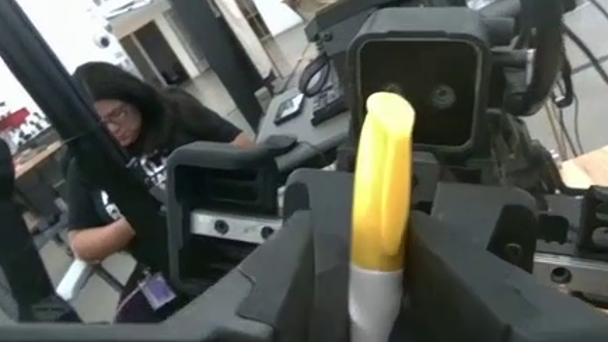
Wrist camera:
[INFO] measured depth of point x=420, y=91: 163mm
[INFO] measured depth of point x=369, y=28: 161mm
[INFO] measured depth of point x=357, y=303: 99mm
